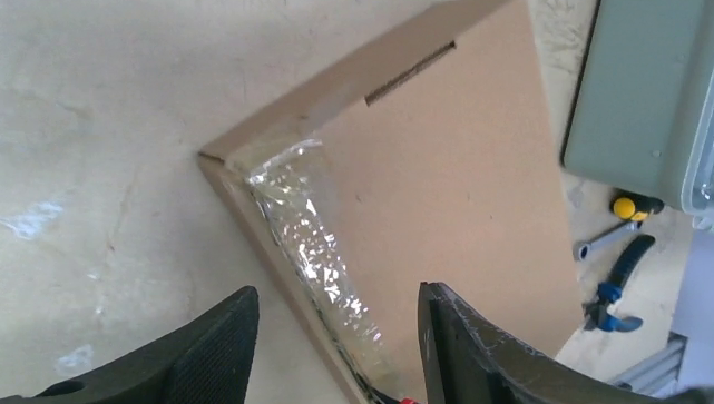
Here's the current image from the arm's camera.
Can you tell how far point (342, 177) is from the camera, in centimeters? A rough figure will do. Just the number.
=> 21
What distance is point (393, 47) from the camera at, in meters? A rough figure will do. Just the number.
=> 0.25
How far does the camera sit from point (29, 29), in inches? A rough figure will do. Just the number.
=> 7
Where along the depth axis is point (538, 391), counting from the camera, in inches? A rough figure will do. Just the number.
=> 3
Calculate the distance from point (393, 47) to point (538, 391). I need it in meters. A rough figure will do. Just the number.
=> 0.21
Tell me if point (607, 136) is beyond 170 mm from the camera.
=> Yep.
